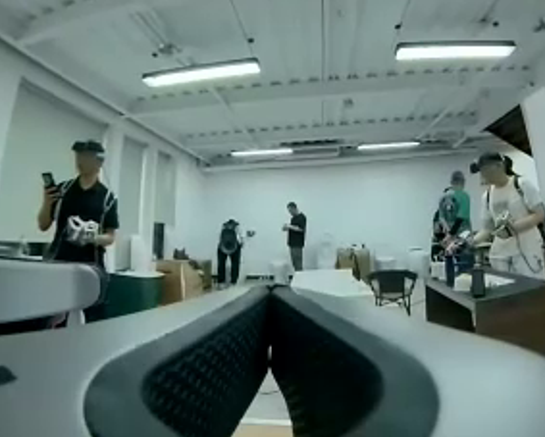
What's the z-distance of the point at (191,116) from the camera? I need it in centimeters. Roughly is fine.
404
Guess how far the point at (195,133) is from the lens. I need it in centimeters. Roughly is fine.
476
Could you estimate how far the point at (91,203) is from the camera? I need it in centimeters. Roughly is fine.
182
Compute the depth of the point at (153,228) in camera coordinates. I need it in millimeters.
4721
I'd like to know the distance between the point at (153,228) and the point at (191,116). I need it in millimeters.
1983
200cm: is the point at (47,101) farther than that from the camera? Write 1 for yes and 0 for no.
1
